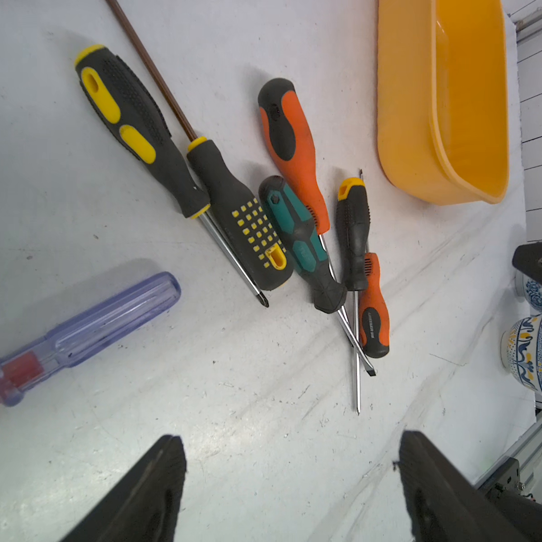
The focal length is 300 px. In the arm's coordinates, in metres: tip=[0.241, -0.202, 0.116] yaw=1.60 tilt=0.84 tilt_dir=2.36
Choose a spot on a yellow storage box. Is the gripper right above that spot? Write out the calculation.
Yellow storage box: pixel (426, 166)
Going straight down, the gripper lands at: (169, 377)
Gap right in the image ≈ 0.200 m
Gap up in the image ≈ 0.148 m
Image right, in the arm's axes = (cos(yaw), sin(yaw)) = (cos(1.60), sin(1.60)) = (-0.029, 1.000)
Image up, in the arm's axes = (-sin(yaw), cos(yaw)) = (-1.000, -0.029)
Move = gap right · image right + gap up · image up = 0.200 · (-0.029, 1.000) + 0.148 · (-1.000, -0.029) = (-0.154, 0.196) m
Goal = tip + move = (0.241, -0.202) + (-0.154, 0.196) = (0.087, -0.006) m
Distance to move = √((-0.154)² + 0.196²) = 0.249 m
Lined up (within 0.02 m)? 0.249 ≥ 0.02, so no
